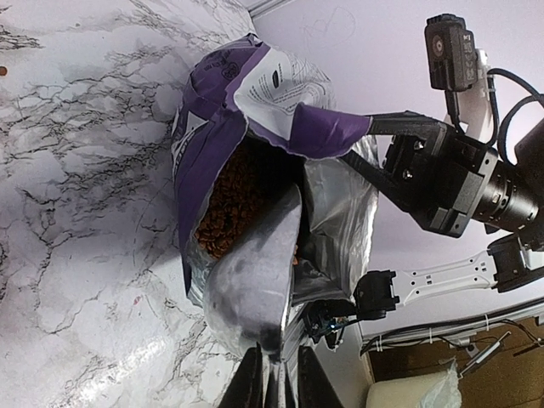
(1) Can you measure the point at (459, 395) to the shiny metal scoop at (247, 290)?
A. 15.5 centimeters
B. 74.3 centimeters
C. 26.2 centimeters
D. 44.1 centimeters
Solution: B
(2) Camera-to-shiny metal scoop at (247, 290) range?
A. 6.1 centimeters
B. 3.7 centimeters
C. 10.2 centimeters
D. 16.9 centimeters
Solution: C
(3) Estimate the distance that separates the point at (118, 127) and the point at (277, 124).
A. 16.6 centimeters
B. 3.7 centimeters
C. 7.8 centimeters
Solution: A
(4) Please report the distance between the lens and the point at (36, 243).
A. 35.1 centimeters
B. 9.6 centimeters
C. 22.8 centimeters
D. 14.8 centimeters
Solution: D
